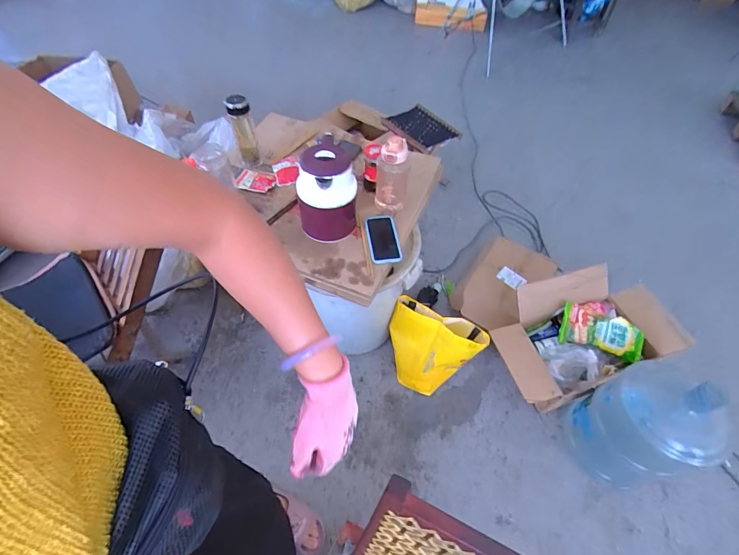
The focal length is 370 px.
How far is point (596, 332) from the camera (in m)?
1.157
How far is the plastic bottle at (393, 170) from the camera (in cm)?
104.9
